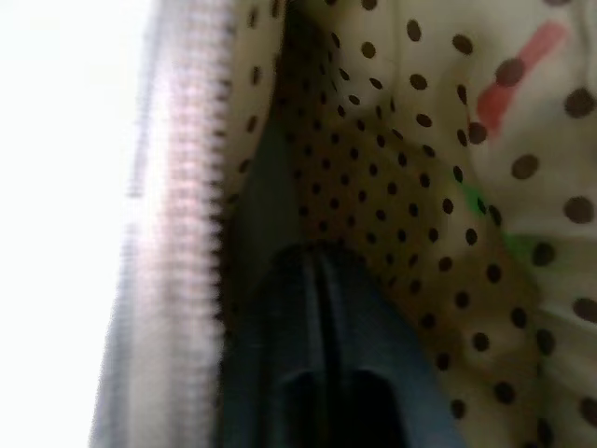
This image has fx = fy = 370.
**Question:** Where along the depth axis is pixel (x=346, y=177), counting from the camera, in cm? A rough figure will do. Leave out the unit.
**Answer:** 11

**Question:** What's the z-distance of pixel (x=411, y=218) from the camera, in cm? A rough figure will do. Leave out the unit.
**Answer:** 10

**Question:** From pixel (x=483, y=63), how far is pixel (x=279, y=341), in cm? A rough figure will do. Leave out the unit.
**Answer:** 6

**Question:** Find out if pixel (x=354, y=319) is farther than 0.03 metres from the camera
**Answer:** yes

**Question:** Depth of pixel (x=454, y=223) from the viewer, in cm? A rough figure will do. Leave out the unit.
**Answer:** 8

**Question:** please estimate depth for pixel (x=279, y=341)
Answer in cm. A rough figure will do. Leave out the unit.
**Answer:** 6

